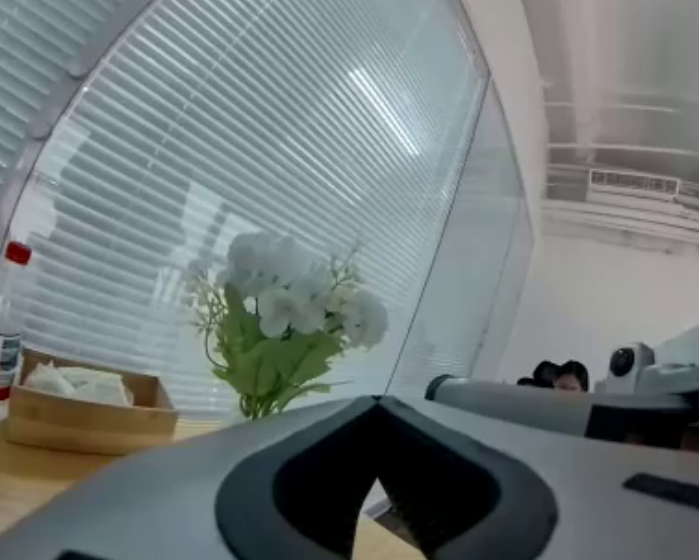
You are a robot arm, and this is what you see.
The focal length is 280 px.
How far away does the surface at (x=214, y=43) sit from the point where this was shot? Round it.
0.4 m

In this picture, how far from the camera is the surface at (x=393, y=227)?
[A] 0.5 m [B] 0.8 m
[B] 0.8 m

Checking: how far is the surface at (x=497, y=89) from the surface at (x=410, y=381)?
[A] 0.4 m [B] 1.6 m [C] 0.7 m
[B] 1.6 m

